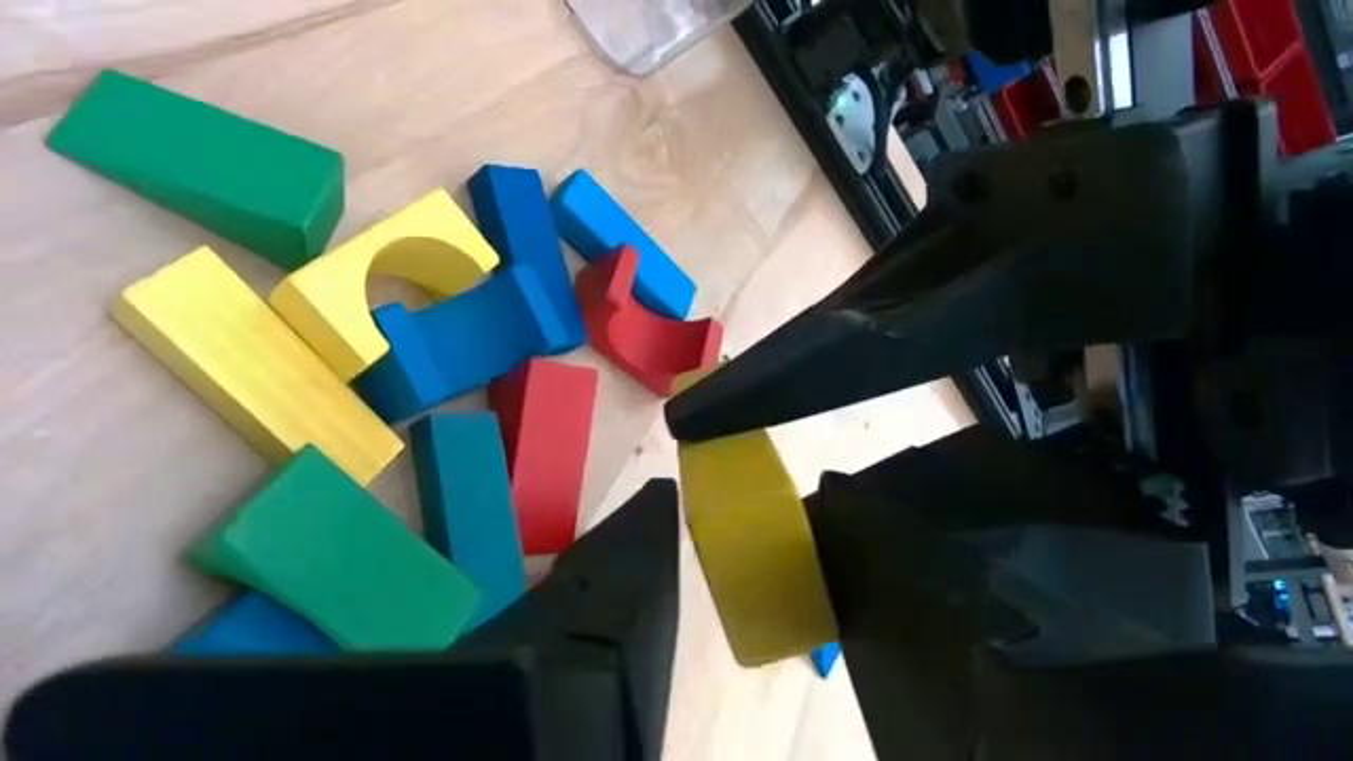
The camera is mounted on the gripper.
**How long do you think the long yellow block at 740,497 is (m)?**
0.033 m.

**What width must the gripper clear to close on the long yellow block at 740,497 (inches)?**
0.6 in.

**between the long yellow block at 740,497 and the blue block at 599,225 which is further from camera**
The blue block.

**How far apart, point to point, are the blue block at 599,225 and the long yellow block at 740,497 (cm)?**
20.9 cm.

